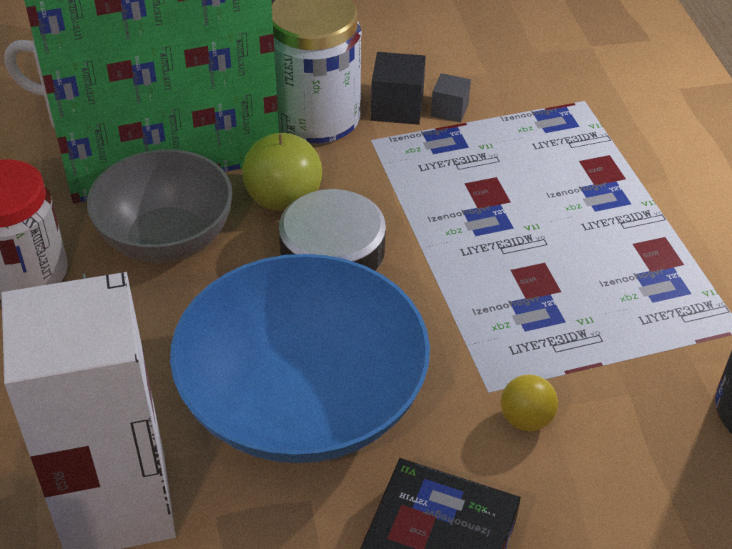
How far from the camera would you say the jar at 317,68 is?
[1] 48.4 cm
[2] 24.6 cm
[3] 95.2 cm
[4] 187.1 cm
[3]
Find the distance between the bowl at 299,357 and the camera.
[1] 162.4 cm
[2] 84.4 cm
[2]
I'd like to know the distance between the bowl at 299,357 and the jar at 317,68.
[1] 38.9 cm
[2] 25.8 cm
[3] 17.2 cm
[2]
